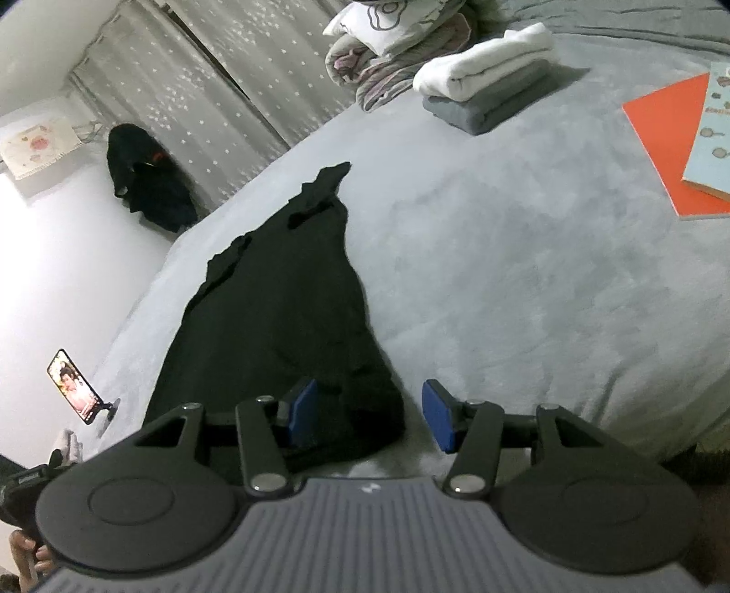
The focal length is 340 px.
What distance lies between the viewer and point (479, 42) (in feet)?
2.349

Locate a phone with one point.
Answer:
[73, 386]

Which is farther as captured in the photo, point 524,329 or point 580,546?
point 524,329

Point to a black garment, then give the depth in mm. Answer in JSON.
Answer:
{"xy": [283, 319], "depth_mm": 302}

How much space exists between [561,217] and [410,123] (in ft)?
1.461

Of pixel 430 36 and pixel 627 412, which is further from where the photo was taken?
pixel 430 36

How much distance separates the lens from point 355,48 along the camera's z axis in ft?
2.709

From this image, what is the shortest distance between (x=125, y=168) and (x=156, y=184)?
0.315 meters

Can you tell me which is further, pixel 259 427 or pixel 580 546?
pixel 259 427

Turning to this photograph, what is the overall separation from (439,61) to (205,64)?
96.52 inches

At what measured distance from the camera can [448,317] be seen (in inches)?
7.33

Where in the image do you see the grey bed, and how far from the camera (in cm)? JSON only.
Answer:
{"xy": [524, 283], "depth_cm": 16.5}

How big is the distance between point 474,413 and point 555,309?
8.2cm

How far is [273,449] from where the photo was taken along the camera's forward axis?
0.068 meters

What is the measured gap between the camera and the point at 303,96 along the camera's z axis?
83.96 inches

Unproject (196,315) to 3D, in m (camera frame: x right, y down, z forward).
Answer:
(-0.286, 0.023, 0.512)

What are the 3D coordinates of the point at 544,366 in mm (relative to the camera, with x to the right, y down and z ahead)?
(76, 28, 132)

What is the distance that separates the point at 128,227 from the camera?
211.3cm

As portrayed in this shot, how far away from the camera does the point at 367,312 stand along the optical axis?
238 millimetres

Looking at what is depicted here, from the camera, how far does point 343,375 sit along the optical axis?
0.653 ft

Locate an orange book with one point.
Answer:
(666, 151)
